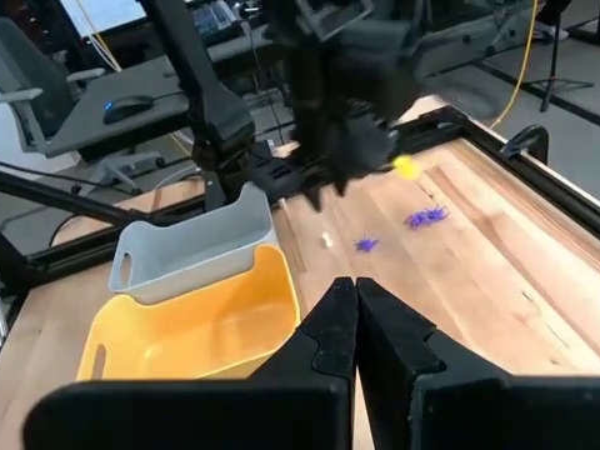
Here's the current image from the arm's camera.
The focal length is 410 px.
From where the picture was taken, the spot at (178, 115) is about 0.97 metres away.
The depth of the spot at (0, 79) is 2.29 metres.
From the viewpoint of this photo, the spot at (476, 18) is 3.33 metres away.
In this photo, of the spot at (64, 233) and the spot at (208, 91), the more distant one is the spot at (64, 233).
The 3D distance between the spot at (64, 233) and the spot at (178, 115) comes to 0.38 metres.
